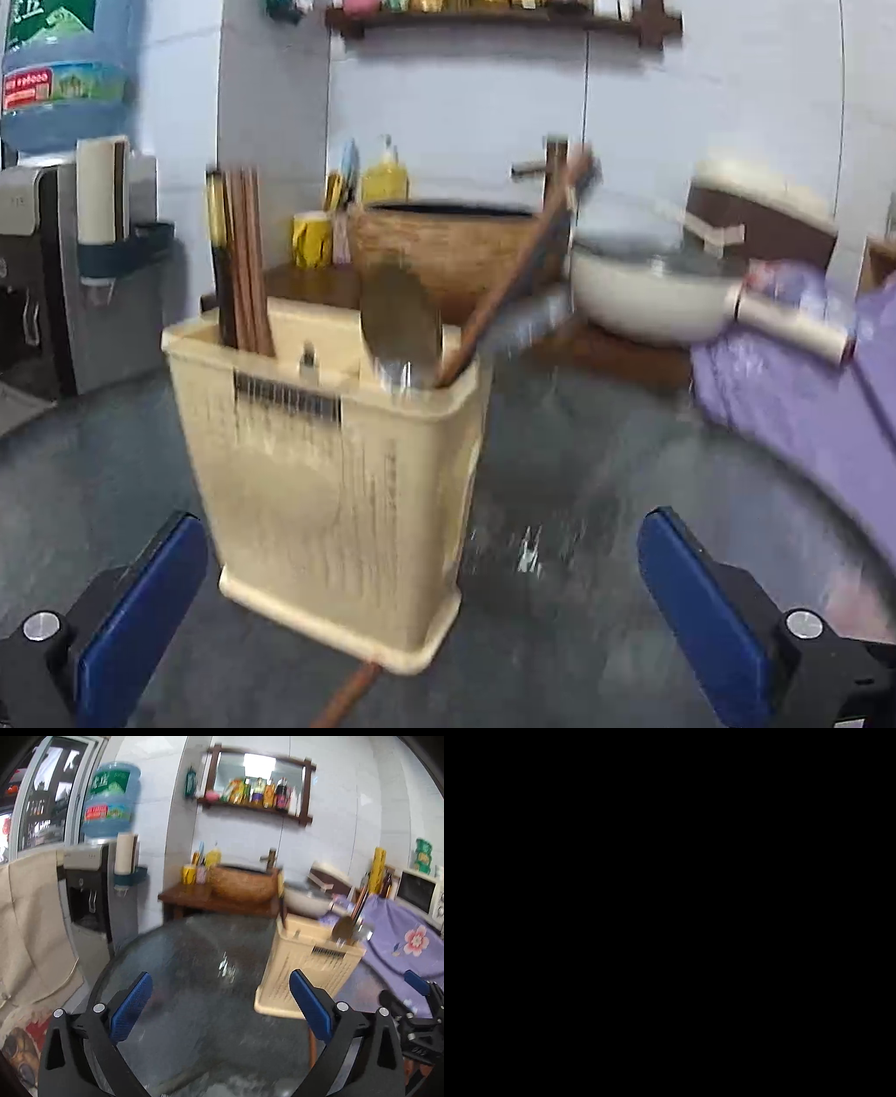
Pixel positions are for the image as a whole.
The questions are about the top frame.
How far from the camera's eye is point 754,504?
1.253 feet

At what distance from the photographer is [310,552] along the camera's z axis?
0.23 metres

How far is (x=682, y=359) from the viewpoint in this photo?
69.9 centimetres

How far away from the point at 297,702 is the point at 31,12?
104.2cm

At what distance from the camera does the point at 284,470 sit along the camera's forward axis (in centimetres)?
21.4

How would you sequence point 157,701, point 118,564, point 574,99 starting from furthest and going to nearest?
1. point 574,99
2. point 118,564
3. point 157,701

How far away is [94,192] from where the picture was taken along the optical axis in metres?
0.66

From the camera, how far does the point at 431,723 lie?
0.685 ft

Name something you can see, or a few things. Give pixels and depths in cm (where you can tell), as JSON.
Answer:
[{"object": "round glass table", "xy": [638, 491]}, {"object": "cream utensil caddy", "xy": [333, 482], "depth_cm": 20.6}, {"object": "woven basin", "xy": [448, 248], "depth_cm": 74.9}, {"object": "metal spoon", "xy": [399, 325], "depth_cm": 21.7}, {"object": "white pan", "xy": [647, 299], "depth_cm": 68.2}, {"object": "wooden counter", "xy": [612, 352], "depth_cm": 70.6}]

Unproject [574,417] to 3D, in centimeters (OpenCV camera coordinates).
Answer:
(12.6, 5.3, 52.1)

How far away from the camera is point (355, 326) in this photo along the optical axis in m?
0.26

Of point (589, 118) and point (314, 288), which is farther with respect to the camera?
point (589, 118)

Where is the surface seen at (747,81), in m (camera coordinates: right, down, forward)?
(0.642, -0.587, 0.886)

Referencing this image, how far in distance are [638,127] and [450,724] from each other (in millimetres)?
1097

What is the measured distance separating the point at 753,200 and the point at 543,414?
582 mm

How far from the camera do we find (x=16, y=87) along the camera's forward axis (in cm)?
60.1

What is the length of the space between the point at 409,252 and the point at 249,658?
0.62m

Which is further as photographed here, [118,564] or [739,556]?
[739,556]
